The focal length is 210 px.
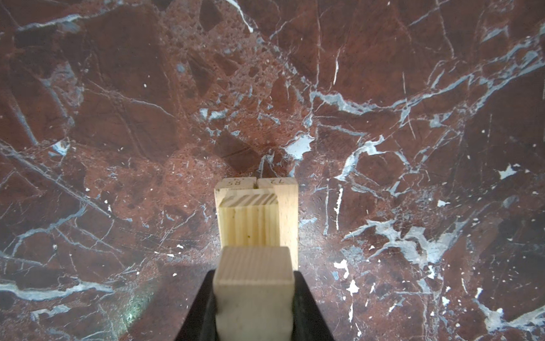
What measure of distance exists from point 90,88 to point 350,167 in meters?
0.191

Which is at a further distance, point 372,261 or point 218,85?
point 372,261

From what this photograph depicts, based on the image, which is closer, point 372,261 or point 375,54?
point 375,54

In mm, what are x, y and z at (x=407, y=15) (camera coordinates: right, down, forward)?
(86, -93, 138)

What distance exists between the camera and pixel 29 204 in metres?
0.155

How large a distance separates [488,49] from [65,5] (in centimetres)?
27.5

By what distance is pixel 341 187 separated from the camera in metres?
0.165

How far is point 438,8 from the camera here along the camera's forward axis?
0.138 metres

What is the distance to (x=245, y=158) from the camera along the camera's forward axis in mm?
155

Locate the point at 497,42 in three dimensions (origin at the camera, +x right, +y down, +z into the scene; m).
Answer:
(0.147, -0.079, 0.145)

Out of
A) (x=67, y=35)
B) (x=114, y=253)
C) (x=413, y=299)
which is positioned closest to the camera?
(x=67, y=35)

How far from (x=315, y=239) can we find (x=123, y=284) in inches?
6.55

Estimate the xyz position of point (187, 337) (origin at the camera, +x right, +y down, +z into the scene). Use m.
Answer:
(-0.025, 0.045, 0.061)

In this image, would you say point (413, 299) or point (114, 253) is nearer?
point (114, 253)

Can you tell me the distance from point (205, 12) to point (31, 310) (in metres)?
0.275

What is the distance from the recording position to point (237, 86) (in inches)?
5.61

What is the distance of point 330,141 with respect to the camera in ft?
0.510

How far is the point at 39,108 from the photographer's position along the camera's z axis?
13.9 cm

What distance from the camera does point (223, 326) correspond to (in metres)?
0.081

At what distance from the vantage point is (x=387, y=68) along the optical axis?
14.5 centimetres

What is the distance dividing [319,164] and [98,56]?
167 millimetres

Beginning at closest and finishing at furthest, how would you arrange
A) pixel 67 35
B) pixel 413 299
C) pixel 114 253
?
pixel 67 35 < pixel 114 253 < pixel 413 299

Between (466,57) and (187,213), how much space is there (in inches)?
8.72
